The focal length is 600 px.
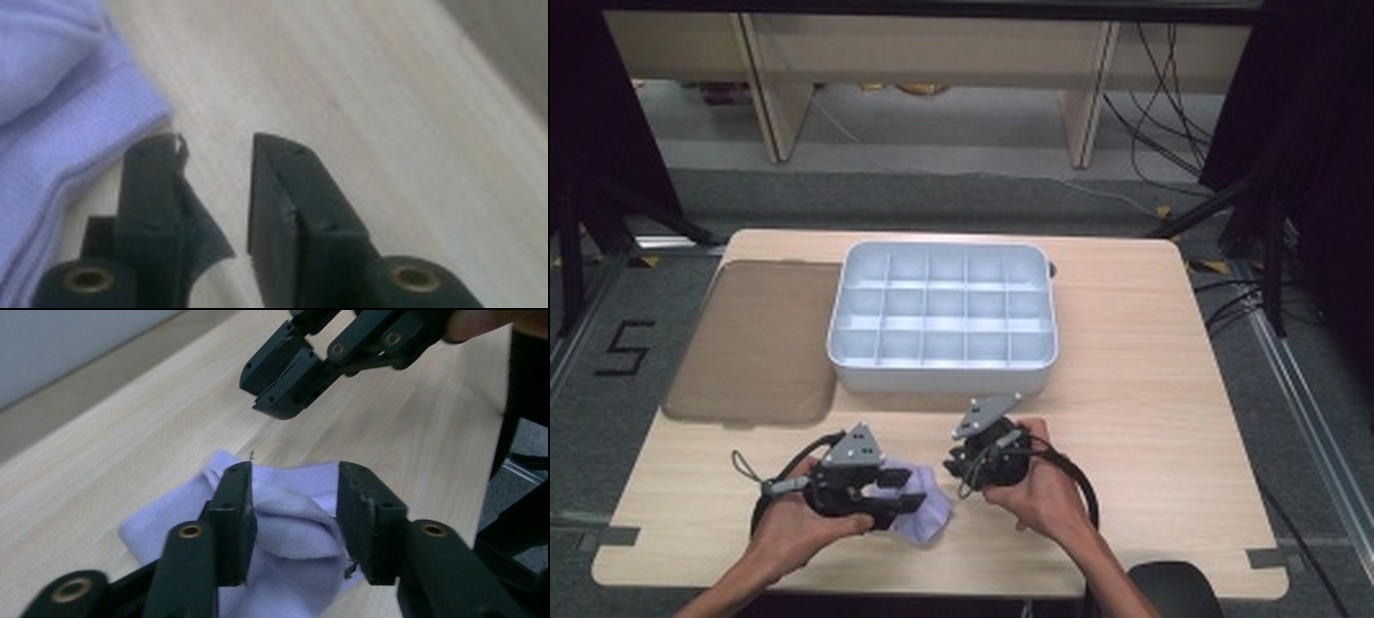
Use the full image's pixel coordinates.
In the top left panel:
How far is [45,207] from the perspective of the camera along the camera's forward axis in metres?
0.120

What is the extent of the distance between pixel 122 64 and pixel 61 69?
0.018 m

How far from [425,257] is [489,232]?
0.054ft

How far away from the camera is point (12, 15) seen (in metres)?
0.118

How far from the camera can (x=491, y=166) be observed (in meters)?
0.153

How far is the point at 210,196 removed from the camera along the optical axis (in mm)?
138

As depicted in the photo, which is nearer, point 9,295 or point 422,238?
point 9,295

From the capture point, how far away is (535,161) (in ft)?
0.512

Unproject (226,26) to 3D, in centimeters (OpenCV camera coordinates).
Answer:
(-1.3, -3.3, 15.6)

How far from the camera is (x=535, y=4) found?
0.174 meters

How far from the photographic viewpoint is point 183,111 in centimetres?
14.4

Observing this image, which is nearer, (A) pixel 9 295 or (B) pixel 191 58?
(A) pixel 9 295

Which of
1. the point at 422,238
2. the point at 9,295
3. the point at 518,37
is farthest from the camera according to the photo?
the point at 518,37

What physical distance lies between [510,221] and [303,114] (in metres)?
0.052

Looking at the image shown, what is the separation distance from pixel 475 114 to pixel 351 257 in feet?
0.341

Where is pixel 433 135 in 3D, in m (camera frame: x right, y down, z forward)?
(0.037, -0.004, 0.154)

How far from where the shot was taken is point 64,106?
131 millimetres

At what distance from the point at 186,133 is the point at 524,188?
0.080 m

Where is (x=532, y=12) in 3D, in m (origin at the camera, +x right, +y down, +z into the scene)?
(0.067, -0.038, 0.173)

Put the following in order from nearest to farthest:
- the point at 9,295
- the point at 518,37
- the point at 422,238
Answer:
the point at 9,295 → the point at 422,238 → the point at 518,37

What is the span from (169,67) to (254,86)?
2.2 cm

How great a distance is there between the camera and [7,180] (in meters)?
0.122
